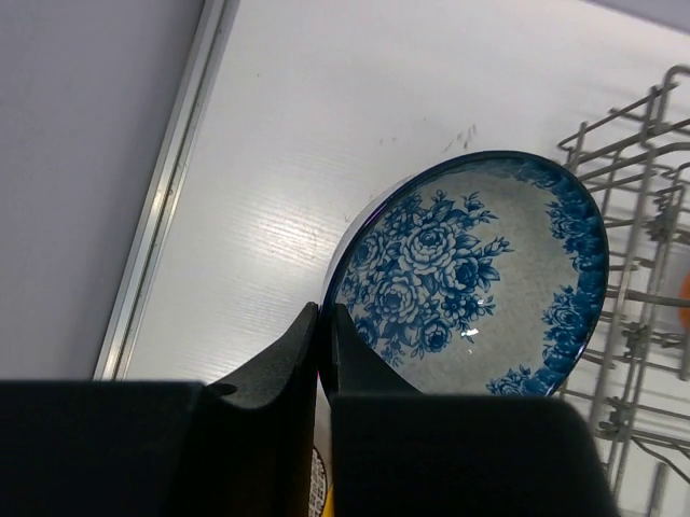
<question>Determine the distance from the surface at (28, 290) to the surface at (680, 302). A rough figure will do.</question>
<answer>About 54 centimeters.</answer>
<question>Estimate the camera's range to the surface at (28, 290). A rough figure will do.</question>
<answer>It's roughly 29 centimeters from the lens.</answer>
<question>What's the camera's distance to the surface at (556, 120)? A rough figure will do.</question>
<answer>Its depth is about 41 centimeters.</answer>
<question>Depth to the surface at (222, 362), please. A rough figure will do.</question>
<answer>Looks like 39 centimeters.</answer>
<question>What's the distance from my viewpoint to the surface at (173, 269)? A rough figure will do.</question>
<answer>39 centimeters from the camera.</answer>
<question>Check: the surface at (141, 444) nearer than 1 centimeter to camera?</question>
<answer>no</answer>
